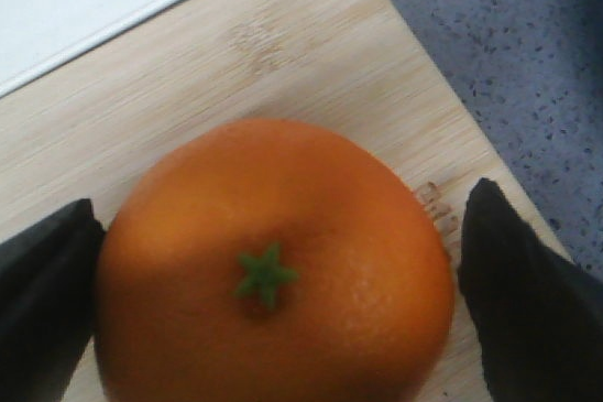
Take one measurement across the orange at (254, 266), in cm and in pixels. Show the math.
True size ≈ 6.5 cm
Edge pixels: (98, 266), (448, 266)
Size in pixels = 448 - 98 = 350 px
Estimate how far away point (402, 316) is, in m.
0.093
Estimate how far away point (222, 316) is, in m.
0.090
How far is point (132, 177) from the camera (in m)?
0.156
